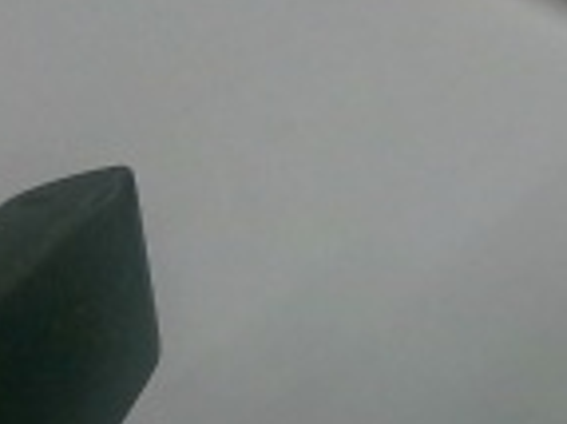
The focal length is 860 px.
**Depth estimate for the surface at x=291, y=184, please. Measure in millimetres. Just the number.**
182

**Compute the depth difference, the surface at x=168, y=41 minus the surface at x=426, y=152. Measure in millimetres. Just the number.**
47

**How far would I have to move to get from the surface at x=89, y=160 to the surface at x=176, y=136 in a straight line? Measure in millimetres. Just the number.**
20

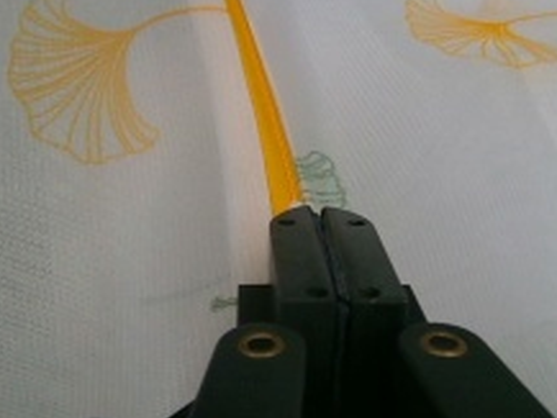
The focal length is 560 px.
**Depth estimate for the surface at x=417, y=314, please. Measure in millimetres. Just the number.**
88

**How far would I have to move to get from the surface at x=524, y=221 to the surface at x=535, y=106 in a straight line? Measure in millimetres. Just the number.**
40

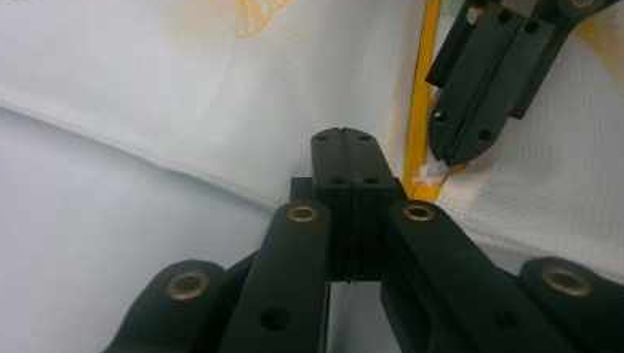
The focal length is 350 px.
**Depth estimate for the surface at x=226, y=307, please. Measure in millimetres. Just the number.**
59

**How far would I have to move to get from the surface at x=207, y=96 to the surface at x=32, y=195 in a straight line? Measure in millimetres. Just the number.**
62

